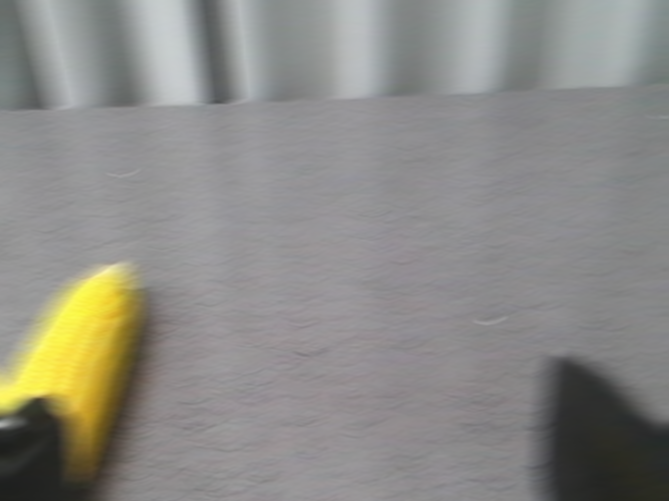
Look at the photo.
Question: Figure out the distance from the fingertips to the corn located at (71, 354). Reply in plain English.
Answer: 28.3 cm in a straight line.

